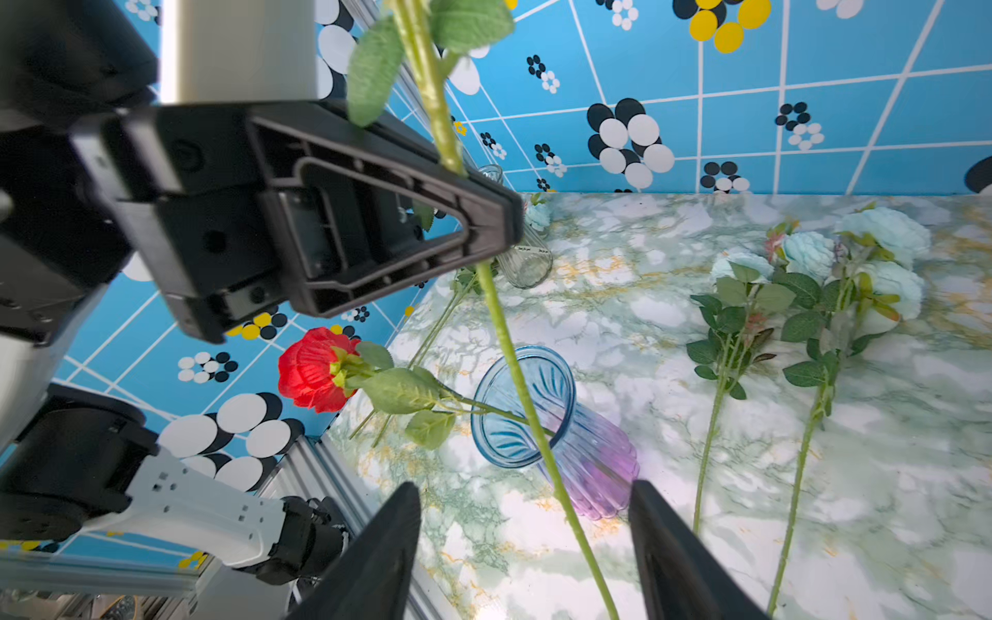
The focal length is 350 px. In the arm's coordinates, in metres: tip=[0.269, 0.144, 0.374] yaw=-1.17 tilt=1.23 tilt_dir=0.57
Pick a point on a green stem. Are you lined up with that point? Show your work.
Green stem: at (824, 390)
Where the gripper would land if lowered straight down: (673, 598)
Gap right in the picture ≈ 0.194 m
Gap up in the picture ≈ 0.151 m
Picture right, in the arm's axes = (cos(yaw), sin(yaw)) = (cos(-1.17), sin(-1.17)) = (0.390, -0.921)
Picture up, in the arm's axes = (-sin(yaw), cos(yaw)) = (0.921, 0.390)
Move = gap right × picture right + gap up × picture up = 0.194 × (0.390, -0.921) + 0.151 × (0.921, 0.390) = (0.215, -0.120) m
Goal = tip + move = (0.269, 0.144) + (0.215, -0.120) = (0.484, 0.024) m
Distance to move = √(0.215² + (-0.120)²) = 0.246 m
Lined up (within 0.02 m)? 0.246 ≥ 0.02, so no
